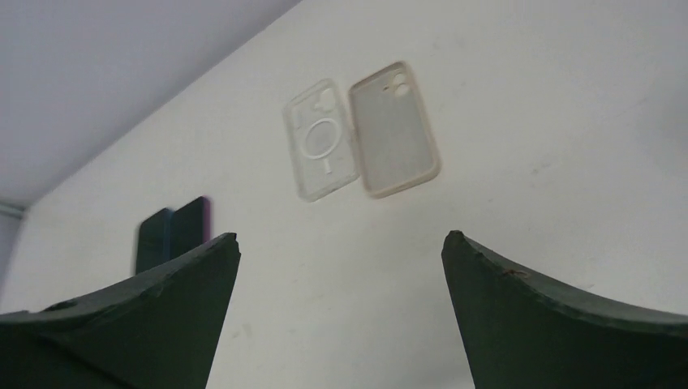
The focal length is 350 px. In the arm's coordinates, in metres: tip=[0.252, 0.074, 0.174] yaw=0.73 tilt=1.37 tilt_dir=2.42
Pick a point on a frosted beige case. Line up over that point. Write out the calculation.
Frosted beige case: pixel (395, 129)
Spot straight below the gripper: (452, 297)
Error right in the picture ≈ -0.034 m
Error up in the picture ≈ 0.172 m
Picture right, in the arm's axes = (cos(yaw), sin(yaw)) = (cos(0.73), sin(0.73)) = (0.745, 0.667)
Picture up, in the arm's axes = (-sin(yaw), cos(yaw)) = (-0.667, 0.745)
Move = error right * picture right + error up * picture up = -0.034 * (0.745, 0.667) + 0.172 * (-0.667, 0.745) = (-0.140, 0.105) m
Target = tip + move = (0.252, 0.074) + (-0.140, 0.105) = (0.112, 0.179) m
Length of the move = sqrt((-0.140)^2 + 0.105^2) = 0.175 m
Lined up to begin with (within 0.02 m)? 0.175 >= 0.02, so no
